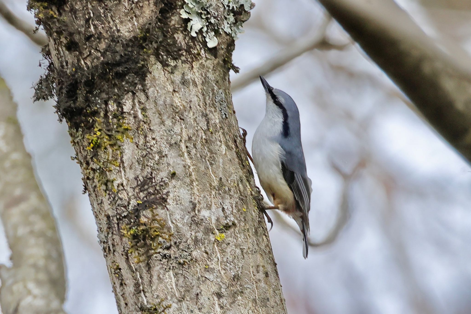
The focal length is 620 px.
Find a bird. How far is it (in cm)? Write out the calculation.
Position in the image: (282, 159)
Edge pixels: (262, 77), (305, 258)
Span in pixels = √((305 − 262)² + (258 − 77)²) = 186 px
Physical span ≈ 13.3 cm
Distance from the camera = focal length × physical span ÷ span in pixels = 620 × 13.3 ÷ 186 = 44.3 cm
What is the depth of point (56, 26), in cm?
28.7
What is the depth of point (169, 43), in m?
0.294
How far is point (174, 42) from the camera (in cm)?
29.5
